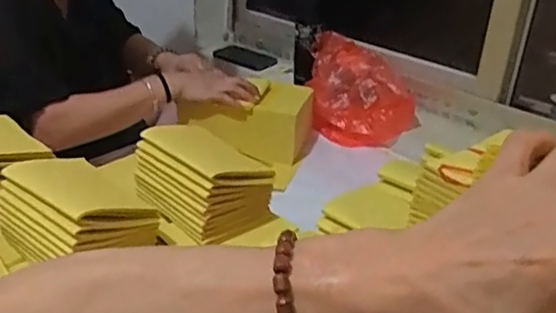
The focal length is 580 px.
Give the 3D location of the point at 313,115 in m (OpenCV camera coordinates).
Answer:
(0.076, -0.088, 1.253)

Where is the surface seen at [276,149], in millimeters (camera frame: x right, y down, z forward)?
(-4, -13, 1109)

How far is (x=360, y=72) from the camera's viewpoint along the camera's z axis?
123.6 centimetres

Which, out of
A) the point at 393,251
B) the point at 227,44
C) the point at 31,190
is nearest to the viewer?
the point at 393,251

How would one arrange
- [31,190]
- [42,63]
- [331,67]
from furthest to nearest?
[42,63] → [331,67] → [31,190]

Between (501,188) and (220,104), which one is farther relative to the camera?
(220,104)

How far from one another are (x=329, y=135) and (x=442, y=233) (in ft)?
3.234

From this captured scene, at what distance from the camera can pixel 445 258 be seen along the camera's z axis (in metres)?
0.260

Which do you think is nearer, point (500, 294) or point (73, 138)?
point (500, 294)

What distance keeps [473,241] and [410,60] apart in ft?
3.375

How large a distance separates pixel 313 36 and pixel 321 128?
0.680ft

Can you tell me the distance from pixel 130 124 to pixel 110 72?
1.479ft

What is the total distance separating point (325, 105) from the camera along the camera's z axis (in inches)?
48.21

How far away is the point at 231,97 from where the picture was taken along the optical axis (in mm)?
1085

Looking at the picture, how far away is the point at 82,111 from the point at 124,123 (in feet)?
0.262

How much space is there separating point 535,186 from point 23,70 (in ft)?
4.375

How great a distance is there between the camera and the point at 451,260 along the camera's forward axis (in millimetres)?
258

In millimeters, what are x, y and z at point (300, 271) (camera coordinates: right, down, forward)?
(10, 53, 267)

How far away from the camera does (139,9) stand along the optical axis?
1.433m

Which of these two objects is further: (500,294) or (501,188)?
(501,188)

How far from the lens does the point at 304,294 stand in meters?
0.260

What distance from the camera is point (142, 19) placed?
146.0 centimetres

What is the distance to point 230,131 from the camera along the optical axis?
1.132 m
